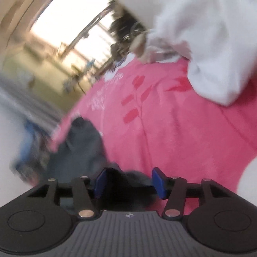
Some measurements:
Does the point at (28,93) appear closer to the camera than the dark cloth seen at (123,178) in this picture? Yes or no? no
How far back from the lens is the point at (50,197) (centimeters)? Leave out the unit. 6
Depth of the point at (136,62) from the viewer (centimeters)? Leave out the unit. 53
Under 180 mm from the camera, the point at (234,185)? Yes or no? yes
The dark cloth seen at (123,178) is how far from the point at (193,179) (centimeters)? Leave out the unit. 8
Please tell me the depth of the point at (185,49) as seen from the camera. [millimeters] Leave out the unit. 260
